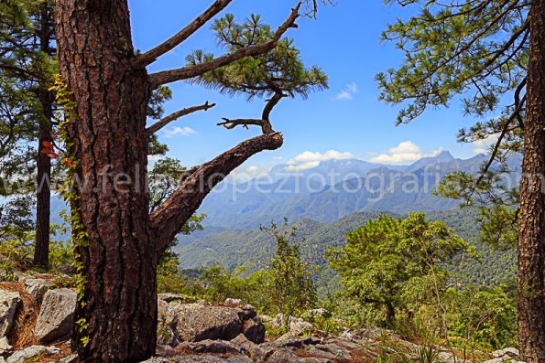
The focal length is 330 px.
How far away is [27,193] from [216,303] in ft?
22.4

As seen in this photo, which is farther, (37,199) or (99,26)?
(37,199)

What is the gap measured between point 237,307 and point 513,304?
16873 millimetres

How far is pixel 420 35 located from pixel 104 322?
581 cm

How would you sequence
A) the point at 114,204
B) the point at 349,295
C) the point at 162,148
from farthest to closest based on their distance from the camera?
the point at 349,295 → the point at 162,148 → the point at 114,204

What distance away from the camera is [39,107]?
20.9 ft

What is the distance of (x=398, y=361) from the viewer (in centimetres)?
260

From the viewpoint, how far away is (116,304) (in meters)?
2.26

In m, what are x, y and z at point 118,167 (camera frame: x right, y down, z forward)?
(-1.06, -0.09, 2.30)

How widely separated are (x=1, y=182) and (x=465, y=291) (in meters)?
9.55

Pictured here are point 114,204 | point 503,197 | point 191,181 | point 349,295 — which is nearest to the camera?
point 114,204

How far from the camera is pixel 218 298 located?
660 cm

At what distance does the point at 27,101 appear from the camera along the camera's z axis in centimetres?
620

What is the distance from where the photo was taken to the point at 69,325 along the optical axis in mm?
3002

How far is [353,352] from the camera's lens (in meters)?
3.38

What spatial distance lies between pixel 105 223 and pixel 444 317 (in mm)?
2434

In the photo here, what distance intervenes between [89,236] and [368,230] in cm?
1863

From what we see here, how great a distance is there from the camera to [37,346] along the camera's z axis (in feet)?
8.66

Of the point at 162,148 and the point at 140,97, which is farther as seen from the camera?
the point at 162,148

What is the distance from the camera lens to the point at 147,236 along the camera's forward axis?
2396 mm

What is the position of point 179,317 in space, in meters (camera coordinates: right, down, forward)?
(-1.06, 1.55, 3.79)

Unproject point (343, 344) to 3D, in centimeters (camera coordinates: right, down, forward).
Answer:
(81, 185, 379)

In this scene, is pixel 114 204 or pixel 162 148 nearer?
pixel 114 204
